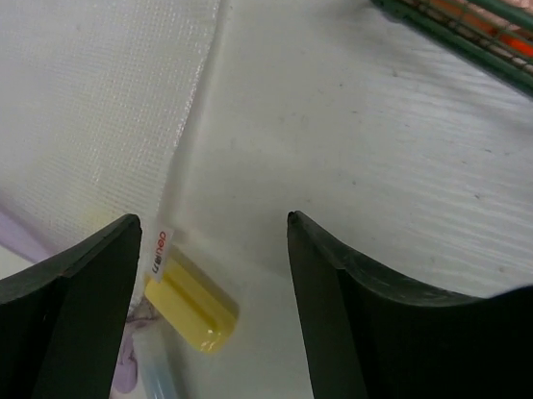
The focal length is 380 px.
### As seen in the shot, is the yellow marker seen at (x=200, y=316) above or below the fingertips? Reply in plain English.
The yellow marker seen at (x=200, y=316) appears below the fingertips in the shot.

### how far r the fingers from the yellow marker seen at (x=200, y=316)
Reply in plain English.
The yellow marker seen at (x=200, y=316) is located 5.3 cm from the end effector's fingertips.

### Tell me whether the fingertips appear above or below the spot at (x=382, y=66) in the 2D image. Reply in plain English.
In the 2D image, the fingertips are below the spot at (x=382, y=66).

